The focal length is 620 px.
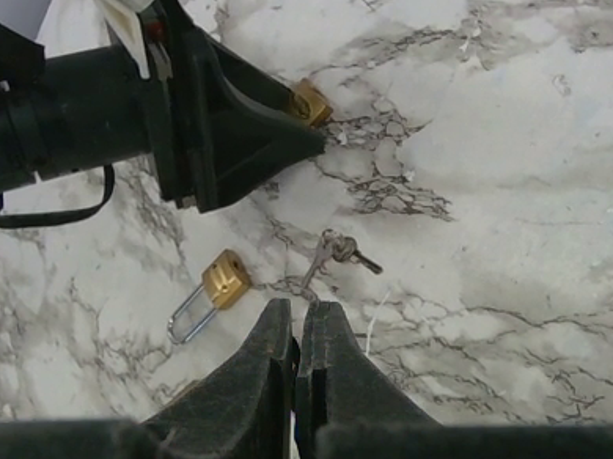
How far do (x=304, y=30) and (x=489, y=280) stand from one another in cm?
21.6

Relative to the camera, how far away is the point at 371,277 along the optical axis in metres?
0.33

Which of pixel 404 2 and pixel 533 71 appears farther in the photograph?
pixel 404 2

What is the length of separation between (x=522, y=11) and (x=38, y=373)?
1.486 feet

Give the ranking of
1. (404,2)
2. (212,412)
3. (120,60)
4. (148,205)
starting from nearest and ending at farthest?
(212,412) < (120,60) < (404,2) < (148,205)

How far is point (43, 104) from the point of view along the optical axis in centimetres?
28.0

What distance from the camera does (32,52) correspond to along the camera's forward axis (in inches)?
10.94

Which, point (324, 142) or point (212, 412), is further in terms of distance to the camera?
point (324, 142)

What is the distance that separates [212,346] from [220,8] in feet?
0.84

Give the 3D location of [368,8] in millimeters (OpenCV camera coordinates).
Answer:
(38, -136, 380)

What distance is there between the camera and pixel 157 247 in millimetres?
454

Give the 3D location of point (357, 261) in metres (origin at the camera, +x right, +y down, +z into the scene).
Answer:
(0.028, 0.018, 0.341)

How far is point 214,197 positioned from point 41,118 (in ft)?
0.30

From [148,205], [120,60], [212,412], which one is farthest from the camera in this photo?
[148,205]

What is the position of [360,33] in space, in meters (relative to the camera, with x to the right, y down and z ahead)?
(0.033, -0.120, 0.379)

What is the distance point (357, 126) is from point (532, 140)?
0.350 ft

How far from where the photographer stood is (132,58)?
0.28 metres

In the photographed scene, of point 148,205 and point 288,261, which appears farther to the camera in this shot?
point 148,205

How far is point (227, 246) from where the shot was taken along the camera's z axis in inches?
16.11

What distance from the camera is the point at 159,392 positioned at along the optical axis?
1.372ft

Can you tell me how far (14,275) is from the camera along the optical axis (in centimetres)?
58.0

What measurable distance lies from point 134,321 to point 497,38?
0.31 metres

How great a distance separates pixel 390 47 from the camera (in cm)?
36.2
